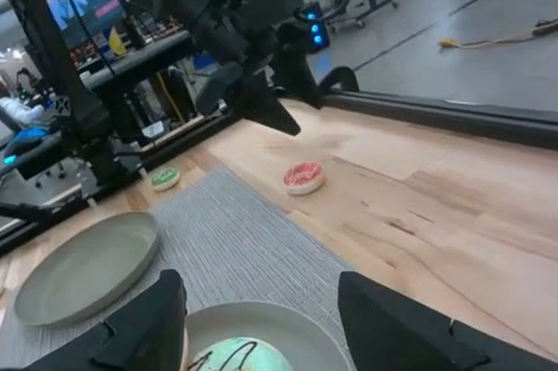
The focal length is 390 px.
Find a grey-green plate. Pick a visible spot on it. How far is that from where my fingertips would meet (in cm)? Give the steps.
Where the fingertips would meet: at (263, 285), depth: about 10.9 cm
Grey-green plate: at (94, 266), depth: about 49.5 cm
Ahead = object depth - fingertip depth = 49.5 - 10.9 = 38.6 cm
Right of the fingertips: about -17.7 cm
Down from the fingertips: about 4.2 cm
Straight-line distance = sqrt(ahead^2 + right^2 + down^2) = sqrt(38.6^2 + (-17.7)^2 + 4.2^2) = 42.7 cm
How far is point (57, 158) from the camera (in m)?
1.134
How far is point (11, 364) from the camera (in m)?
0.408
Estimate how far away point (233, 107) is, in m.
0.410
